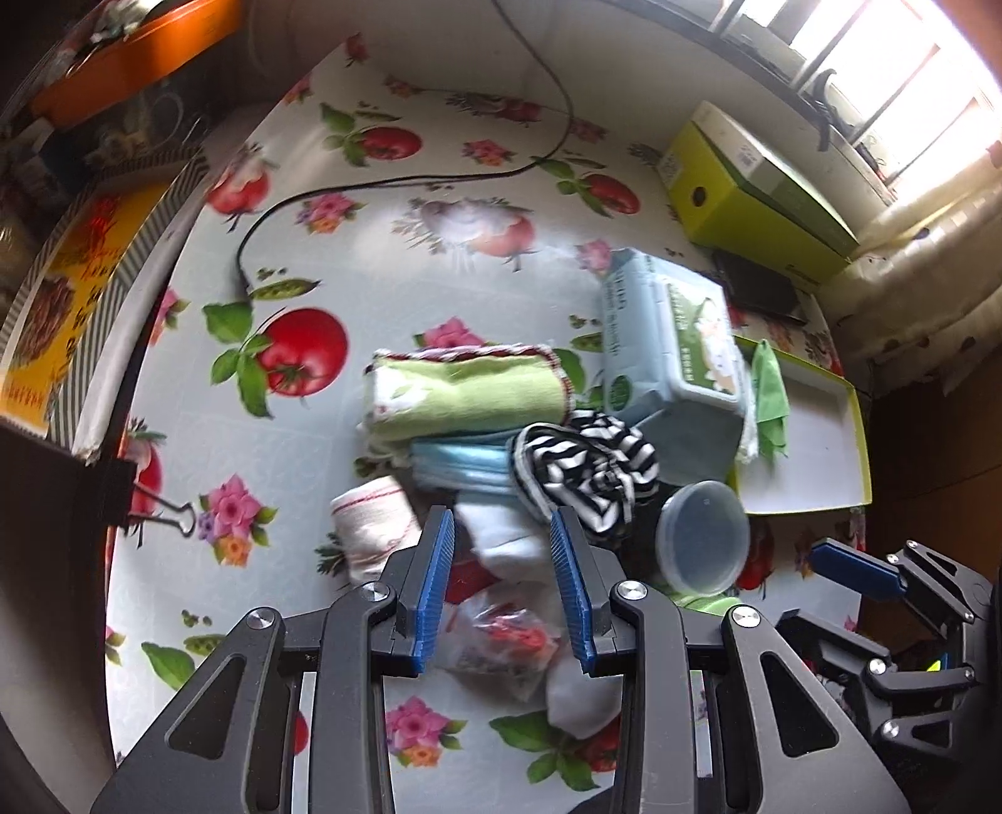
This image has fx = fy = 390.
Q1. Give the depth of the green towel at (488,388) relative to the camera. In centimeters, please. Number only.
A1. 20.9

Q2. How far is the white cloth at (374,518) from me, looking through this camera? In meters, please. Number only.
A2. 0.178

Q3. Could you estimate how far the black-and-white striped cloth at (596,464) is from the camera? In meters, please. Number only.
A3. 0.187

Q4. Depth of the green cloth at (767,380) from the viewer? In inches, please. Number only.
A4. 11.0

